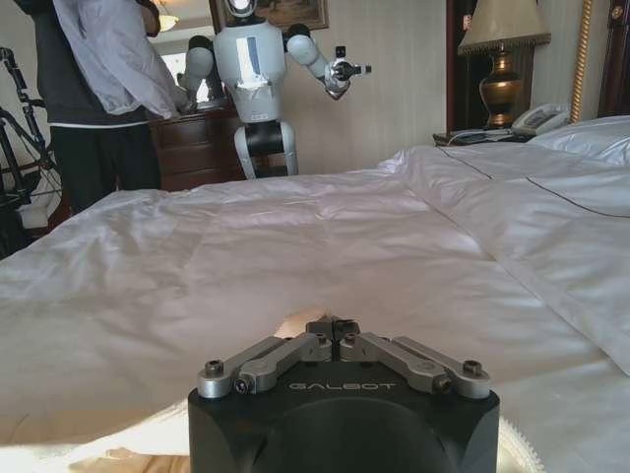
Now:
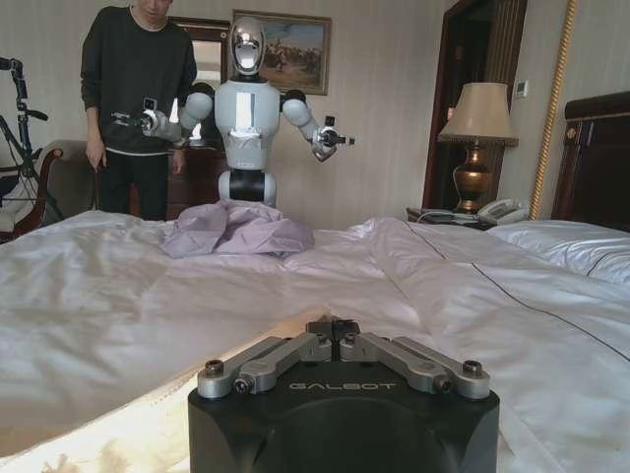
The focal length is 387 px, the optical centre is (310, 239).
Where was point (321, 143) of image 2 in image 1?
[335, 78]
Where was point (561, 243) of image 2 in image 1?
[618, 141]
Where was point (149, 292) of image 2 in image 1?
[190, 262]
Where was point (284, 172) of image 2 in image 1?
[299, 119]
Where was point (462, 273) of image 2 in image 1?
[518, 190]
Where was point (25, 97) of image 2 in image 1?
[24, 87]
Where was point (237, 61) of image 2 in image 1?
[230, 3]
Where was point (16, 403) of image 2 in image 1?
[88, 393]
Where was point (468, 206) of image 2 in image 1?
[499, 121]
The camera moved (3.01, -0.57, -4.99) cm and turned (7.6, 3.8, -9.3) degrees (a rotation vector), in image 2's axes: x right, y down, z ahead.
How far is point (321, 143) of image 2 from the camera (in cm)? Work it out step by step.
In image 1: (335, 78)
Lens distortion: small
Without the rotation = (335, 78) rotated by (-7.6, -3.8, 9.3) degrees = (329, 139)
Shift in x = 329 - 321 = 8 px, too small to triangulate
Depth ~ 159.6 cm
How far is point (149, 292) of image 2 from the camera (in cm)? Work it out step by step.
In image 1: (190, 262)
Lens distortion: small
Without the rotation = (190, 262) rotated by (-7.6, -3.8, 9.3) degrees = (153, 292)
Shift in x = 153 - 149 = 4 px, too small to triangulate
Depth ~ 78.0 cm
